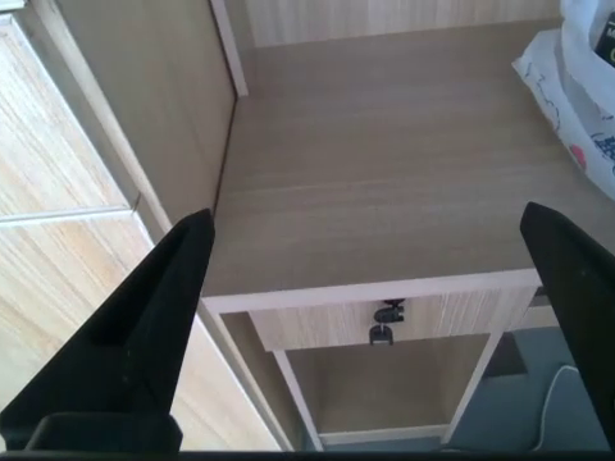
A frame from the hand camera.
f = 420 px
The distance from the camera to the point at (504, 92) is 51 cm.
Relative to the camera, the point at (449, 354) sits at a depth of 73 cm.
Along the camera's viewing axis, the point at (285, 310) is 40 cm out.
The camera depth at the point at (531, 109) is 48 cm.
As the crow flies, the point at (504, 92) to the point at (121, 39) is 44 cm.
The distance separating the point at (285, 310) and the point at (449, 354) is roughly 45 cm.
The camera depth at the point at (19, 85) is 22 cm.
A straight line from the point at (369, 281) to the point at (19, 85) would be 27 cm long.
